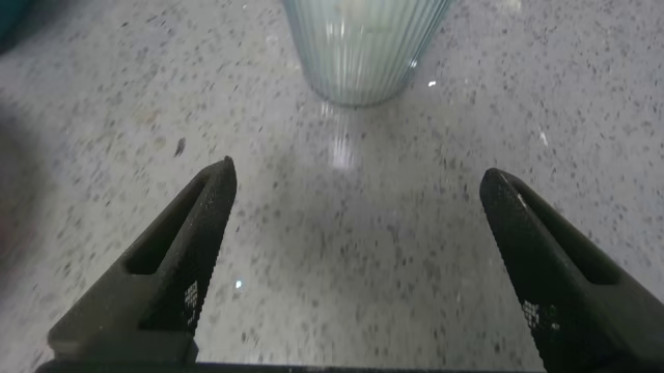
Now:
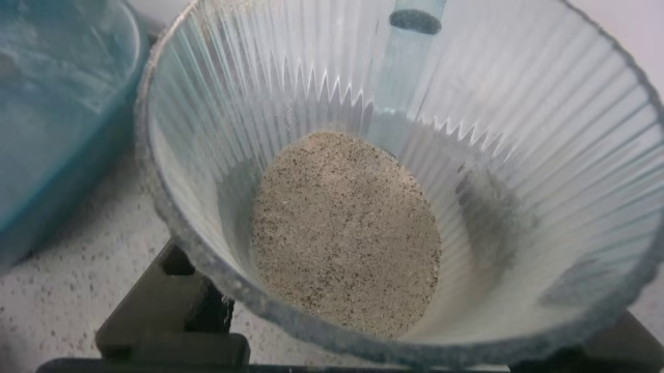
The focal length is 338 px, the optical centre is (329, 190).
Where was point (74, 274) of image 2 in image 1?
[56, 54]
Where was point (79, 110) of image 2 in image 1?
out of view
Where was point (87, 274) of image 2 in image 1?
[68, 53]
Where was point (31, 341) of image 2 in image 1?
[32, 111]
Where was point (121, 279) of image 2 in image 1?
[101, 53]
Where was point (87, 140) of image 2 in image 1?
out of view
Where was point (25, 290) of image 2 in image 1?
[17, 72]
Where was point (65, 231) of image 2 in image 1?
[40, 20]
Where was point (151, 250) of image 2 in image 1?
[125, 24]
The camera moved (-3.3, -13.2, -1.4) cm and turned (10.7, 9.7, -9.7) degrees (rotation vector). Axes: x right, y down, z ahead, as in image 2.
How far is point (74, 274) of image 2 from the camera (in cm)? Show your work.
Same point in image 1: (56, 54)
Lens distortion: small
Corrected for the turn = (56, 54) rotated by (-10.7, -9.7, 9.7) degrees = (-2, 56)
Disparity in y = 56 - 274 = -218 px
Pixels from centre = 56 - 190 = -134 px
Depth = (focal length · move down - pixels from centre · move ahead) / disparity = (338 · (-13.2) - (-134) · (-1.4)) / (-218) = (-4461.6 - 187.6) / (-218) = -4649.2 / (-218) = 21.3 cm
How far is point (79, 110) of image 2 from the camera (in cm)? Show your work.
Same point in image 1: out of view, so can't triangulate
Estimated depth ≈ 24.7 cm
